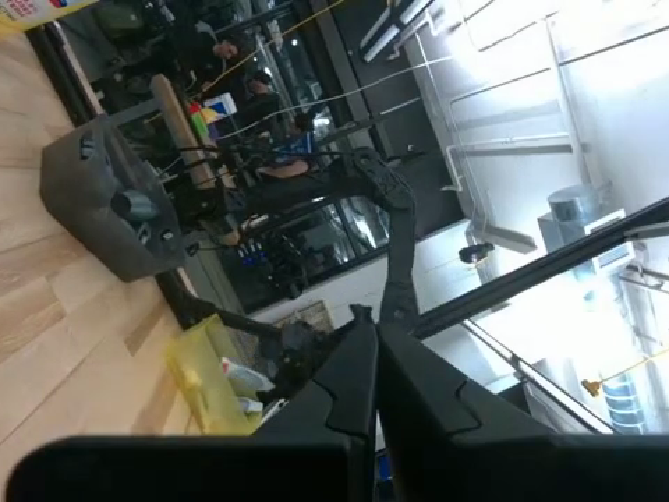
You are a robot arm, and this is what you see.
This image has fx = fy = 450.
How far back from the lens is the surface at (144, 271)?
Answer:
0.62 metres
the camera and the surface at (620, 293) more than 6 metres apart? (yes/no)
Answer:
no
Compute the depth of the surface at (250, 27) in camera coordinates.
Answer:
4.32 metres
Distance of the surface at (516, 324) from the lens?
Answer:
4.43 metres
